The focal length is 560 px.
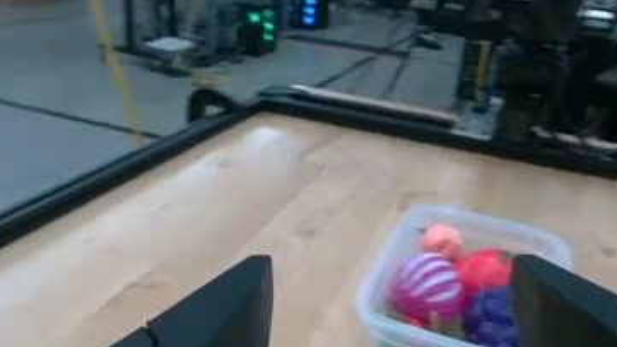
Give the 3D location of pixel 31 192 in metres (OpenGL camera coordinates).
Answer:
(-1.132, -0.079, -2.340)

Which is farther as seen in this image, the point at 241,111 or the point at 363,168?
the point at 241,111

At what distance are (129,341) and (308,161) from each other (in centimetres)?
59.2

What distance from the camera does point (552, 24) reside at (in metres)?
0.526

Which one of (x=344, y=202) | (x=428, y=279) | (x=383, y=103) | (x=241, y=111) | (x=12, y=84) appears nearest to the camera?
(x=428, y=279)

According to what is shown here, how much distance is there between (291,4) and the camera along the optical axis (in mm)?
4694

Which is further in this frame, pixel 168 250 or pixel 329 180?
pixel 329 180

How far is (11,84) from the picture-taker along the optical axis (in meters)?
3.666

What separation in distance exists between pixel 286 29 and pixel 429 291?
461.5cm

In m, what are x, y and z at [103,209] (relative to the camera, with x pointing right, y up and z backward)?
(-0.183, -0.033, -0.509)

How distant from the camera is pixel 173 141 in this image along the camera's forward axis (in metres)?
0.647

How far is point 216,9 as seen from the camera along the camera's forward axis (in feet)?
13.874

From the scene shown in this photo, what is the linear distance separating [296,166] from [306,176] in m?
0.030

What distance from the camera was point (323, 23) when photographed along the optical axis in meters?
4.759

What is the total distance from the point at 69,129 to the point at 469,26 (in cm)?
289.9

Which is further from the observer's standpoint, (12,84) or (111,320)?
(12,84)

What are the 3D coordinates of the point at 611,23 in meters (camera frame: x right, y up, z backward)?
(0.295, 0.147, -0.522)

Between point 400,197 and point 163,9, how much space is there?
13.910 ft

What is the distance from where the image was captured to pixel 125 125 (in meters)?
3.182

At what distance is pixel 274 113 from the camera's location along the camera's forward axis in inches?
32.52

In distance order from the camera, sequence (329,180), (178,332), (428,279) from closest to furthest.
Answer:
(178,332) → (428,279) → (329,180)

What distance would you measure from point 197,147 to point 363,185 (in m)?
0.207

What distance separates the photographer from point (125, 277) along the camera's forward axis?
41.6 cm
